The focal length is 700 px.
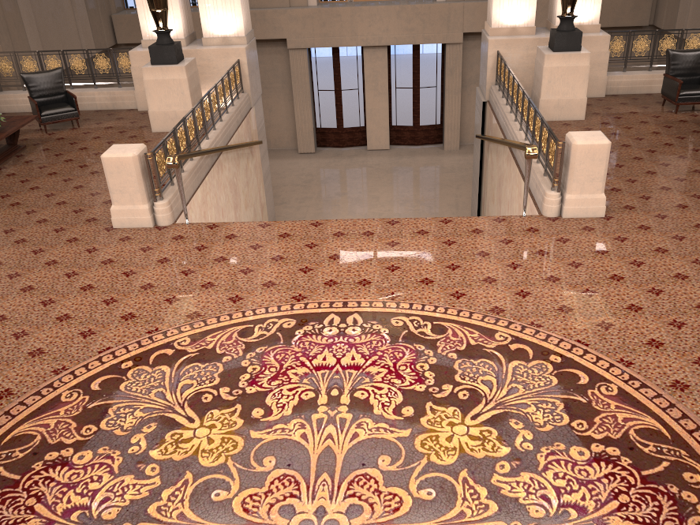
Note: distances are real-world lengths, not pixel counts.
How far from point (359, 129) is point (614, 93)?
29.0ft

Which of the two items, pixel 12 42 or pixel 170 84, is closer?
pixel 170 84

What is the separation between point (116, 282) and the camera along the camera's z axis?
21.7ft

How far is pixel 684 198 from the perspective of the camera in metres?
7.75

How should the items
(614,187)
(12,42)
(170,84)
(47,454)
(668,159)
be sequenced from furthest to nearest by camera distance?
(12,42) > (170,84) > (668,159) > (614,187) > (47,454)

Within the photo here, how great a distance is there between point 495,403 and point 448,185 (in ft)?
41.3

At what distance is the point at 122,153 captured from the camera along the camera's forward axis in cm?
745

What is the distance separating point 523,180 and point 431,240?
6.70ft

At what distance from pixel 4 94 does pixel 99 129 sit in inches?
95.5

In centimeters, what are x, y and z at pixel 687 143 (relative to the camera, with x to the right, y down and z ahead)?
(456, -160, 946)

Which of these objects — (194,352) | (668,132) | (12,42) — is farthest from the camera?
(12,42)

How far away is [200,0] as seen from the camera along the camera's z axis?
38.7 feet

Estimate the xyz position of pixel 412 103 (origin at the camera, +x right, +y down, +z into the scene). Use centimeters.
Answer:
(169, -424, 1920)

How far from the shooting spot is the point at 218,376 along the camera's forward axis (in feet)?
16.9

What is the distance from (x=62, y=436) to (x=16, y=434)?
324 mm

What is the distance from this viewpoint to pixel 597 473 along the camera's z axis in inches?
159

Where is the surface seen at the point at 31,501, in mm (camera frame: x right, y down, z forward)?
(-1901, 1428, 4094)

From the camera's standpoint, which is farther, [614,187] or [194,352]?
[614,187]

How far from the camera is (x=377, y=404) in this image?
4.75m

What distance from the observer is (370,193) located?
16.7 m

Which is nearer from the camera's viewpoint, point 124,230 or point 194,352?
point 194,352

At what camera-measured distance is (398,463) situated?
4.22 m

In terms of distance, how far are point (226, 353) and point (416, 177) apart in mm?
12694
